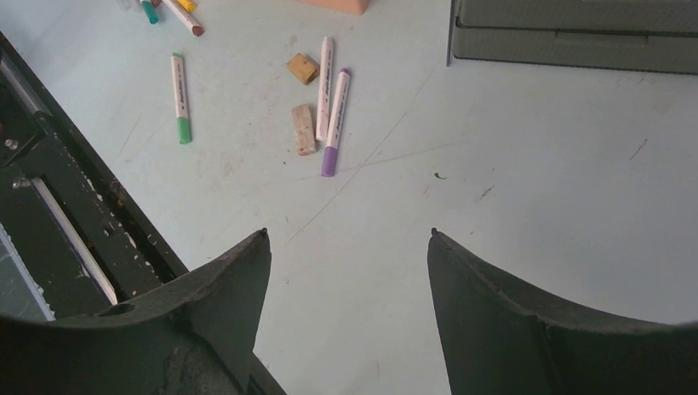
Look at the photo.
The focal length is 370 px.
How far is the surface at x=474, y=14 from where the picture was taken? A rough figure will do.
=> The camera is 31 centimeters from the surface at x=474, y=14.
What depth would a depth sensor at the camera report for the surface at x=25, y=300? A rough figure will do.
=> Estimated at 42 centimeters.
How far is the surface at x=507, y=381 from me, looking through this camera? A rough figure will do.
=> Somewhere near 7 centimeters.
